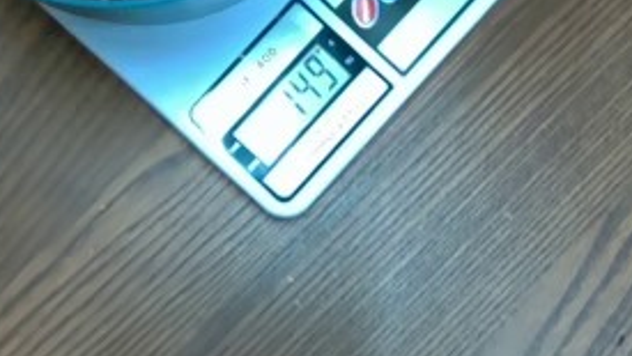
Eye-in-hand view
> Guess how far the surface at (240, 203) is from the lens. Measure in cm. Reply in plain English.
The camera sees the surface at (240, 203) at a depth of 32.5 centimetres.
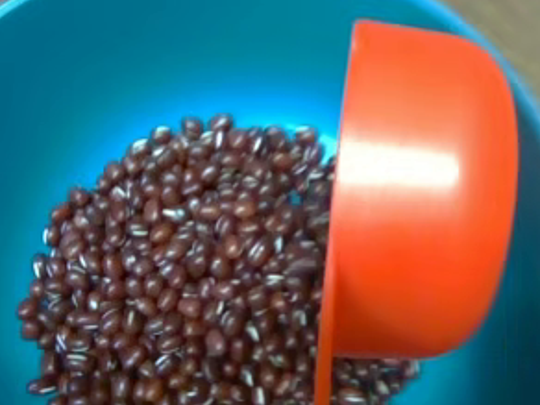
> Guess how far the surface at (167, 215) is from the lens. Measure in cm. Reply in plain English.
The camera sees the surface at (167, 215) at a depth of 19.0 centimetres.
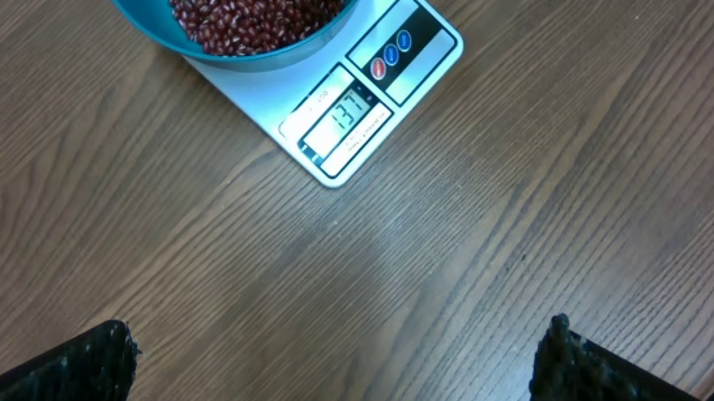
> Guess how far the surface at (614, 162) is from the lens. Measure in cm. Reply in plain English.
The camera sees the surface at (614, 162) at a depth of 33.1 centimetres.
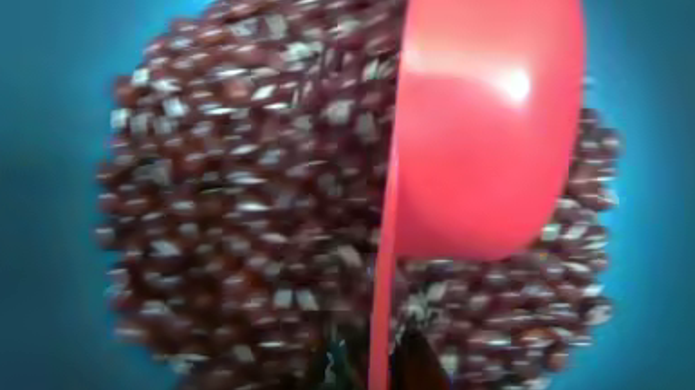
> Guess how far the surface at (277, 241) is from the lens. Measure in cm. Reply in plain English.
The camera sees the surface at (277, 241) at a depth of 13.2 centimetres.
